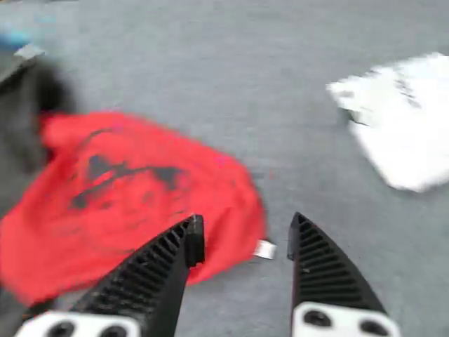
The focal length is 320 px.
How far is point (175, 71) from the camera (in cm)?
41.1
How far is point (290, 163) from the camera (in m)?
0.375
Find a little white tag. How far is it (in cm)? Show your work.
Pixel: (265, 248)
Edge pixels: (262, 257), (268, 241)
Size in the image = √((268 − 262)² + (257 − 241)²) = 17 px
True size ≈ 1.8 cm
Depth = focal length × true size / size in the image = 320 × 1.8 / 17 = 33.9 cm
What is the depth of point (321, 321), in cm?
7.4
